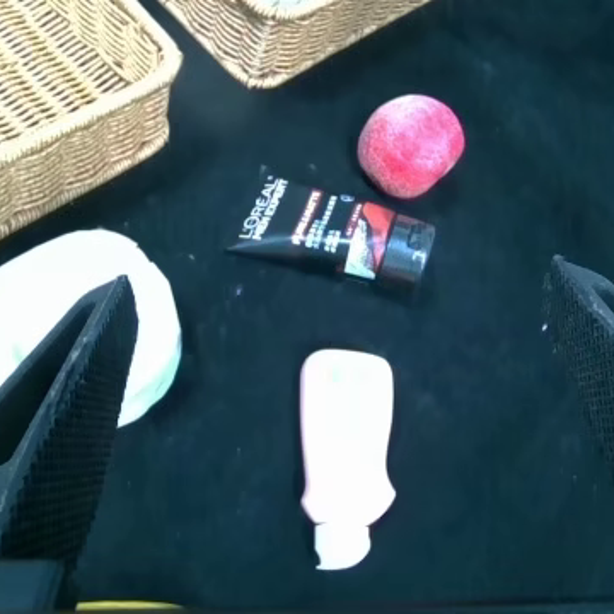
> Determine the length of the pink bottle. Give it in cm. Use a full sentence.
In real life, the pink bottle is about 11.4 centimetres long.
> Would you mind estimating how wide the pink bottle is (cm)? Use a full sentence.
To fit around the pink bottle, the fingers should spread 4.7 centimetres.
